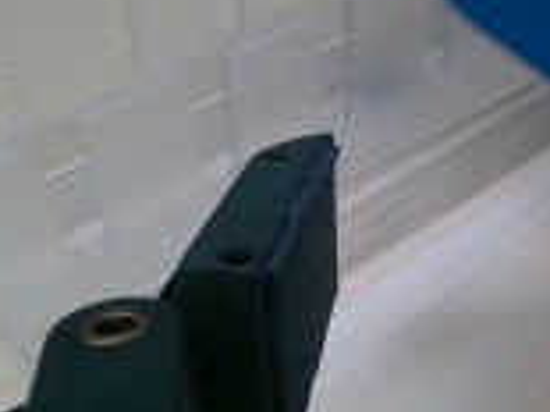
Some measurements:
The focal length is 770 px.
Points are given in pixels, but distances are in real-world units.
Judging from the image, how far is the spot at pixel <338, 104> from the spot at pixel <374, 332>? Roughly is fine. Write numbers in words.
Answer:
seven centimetres
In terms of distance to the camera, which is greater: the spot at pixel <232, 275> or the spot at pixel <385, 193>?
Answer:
the spot at pixel <385, 193>
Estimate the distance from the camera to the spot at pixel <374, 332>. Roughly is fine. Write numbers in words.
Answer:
twenty-two centimetres
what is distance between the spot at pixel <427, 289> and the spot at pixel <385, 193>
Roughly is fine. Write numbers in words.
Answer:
four centimetres
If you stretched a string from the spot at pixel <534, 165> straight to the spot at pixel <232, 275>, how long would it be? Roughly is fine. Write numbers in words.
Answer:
twenty centimetres
